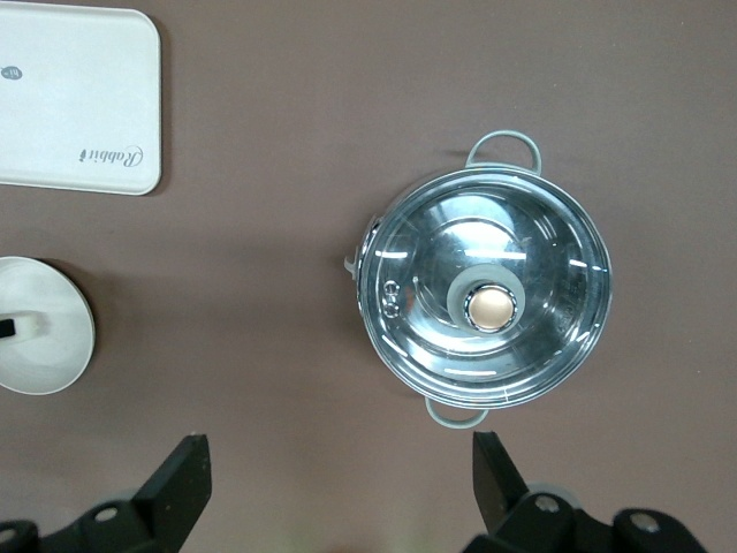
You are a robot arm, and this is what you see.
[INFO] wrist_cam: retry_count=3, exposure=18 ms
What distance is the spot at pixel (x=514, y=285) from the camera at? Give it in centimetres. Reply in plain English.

Relative to the camera, the spot at pixel (x=514, y=285) sits at a depth of 39.1 cm.

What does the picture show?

It shows a lidded pot with two loop handles, a round white object with a black part and a white rectangular item on a brown surface, with black gripper fingers at the bottom.

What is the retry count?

3 retries

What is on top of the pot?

A clear lid with a round knob is on top of the pot.

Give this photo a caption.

A glass-lidded pot sits on a brown surface, with black gripper fingers in view.

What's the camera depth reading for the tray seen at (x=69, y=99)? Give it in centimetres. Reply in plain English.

The tray seen at (x=69, y=99) is at a depth of 56.5 cm.

